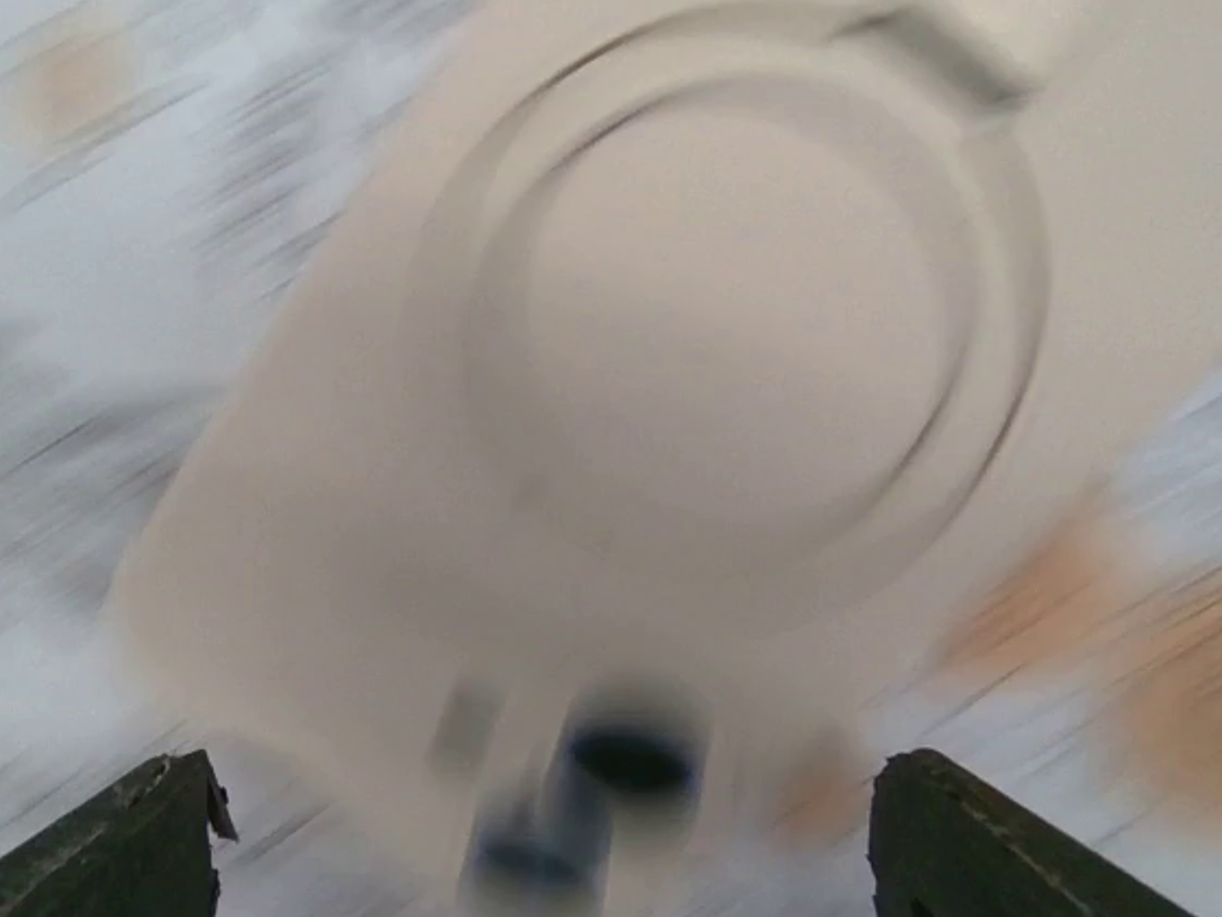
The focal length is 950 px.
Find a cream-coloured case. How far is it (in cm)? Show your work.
Location: (820, 225)
Opposite edges: (480, 13), (1035, 539)
Size in pixels = √((1035 - 480)² + (539 - 13)²) = 765 px
True size ≈ 8.9 cm
Distance = focal length · true size / size in pixels = 950 · 8.9 / 765 = 11.1 cm
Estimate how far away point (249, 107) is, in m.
0.105
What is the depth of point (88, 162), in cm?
10.9
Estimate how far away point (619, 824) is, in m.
0.133
